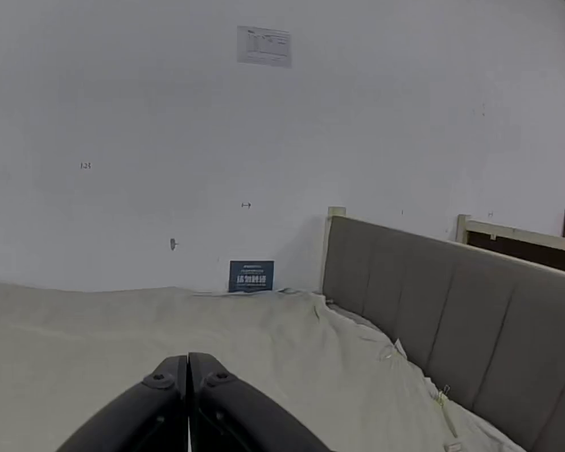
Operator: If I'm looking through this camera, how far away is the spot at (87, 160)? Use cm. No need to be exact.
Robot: 100 centimetres
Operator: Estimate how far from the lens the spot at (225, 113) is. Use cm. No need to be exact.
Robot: 115 centimetres
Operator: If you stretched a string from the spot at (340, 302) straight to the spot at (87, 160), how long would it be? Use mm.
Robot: 1028 millimetres
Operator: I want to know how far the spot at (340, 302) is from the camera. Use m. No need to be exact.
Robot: 1.07 metres
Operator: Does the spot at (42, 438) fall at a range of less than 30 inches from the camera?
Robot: yes
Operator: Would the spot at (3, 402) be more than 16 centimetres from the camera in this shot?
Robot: yes
